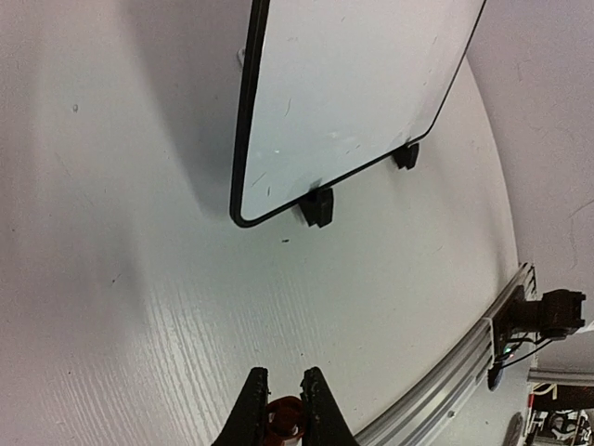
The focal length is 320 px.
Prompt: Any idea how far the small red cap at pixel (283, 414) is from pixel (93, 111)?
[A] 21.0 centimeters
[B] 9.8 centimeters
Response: [A]

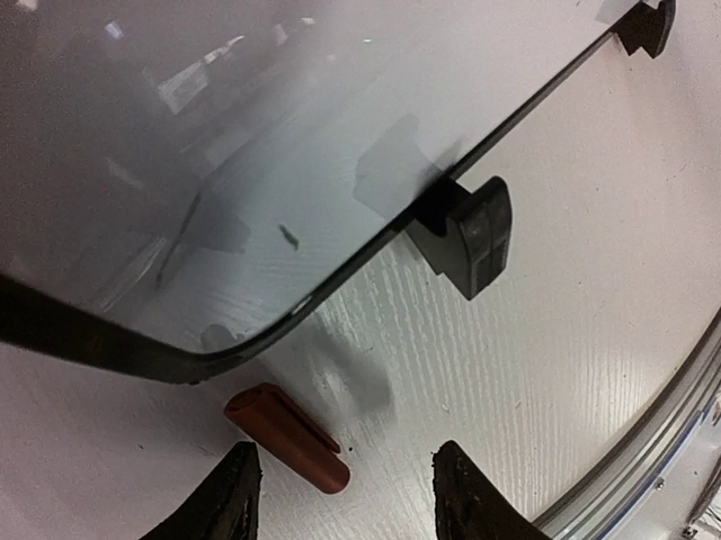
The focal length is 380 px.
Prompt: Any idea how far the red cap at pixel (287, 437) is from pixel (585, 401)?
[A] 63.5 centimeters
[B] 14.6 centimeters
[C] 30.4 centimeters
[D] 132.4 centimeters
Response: [B]

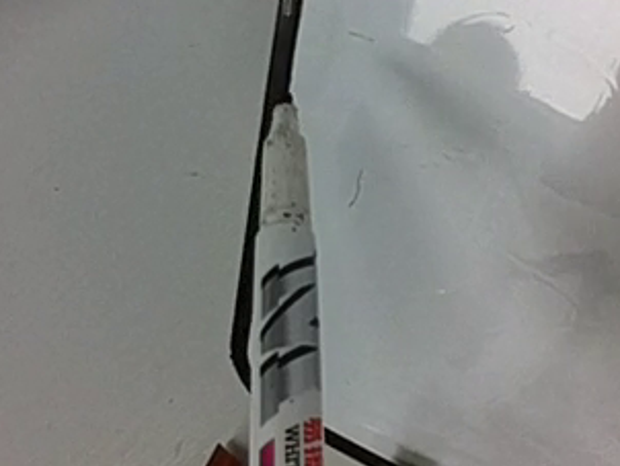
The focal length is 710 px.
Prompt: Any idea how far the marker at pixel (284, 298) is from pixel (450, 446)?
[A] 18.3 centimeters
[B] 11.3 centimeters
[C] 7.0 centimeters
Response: [B]

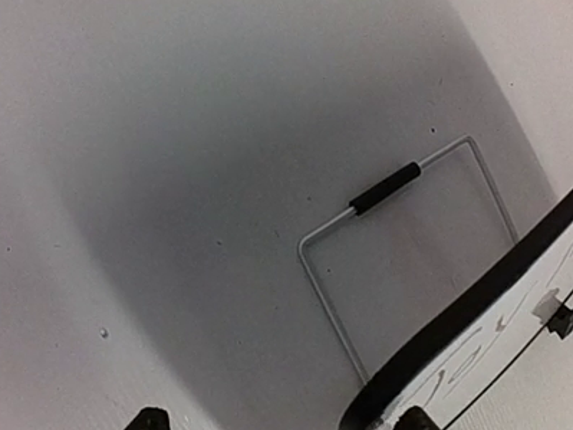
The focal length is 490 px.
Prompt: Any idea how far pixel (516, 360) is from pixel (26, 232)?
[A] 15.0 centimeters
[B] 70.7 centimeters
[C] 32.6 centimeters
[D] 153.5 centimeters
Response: [C]

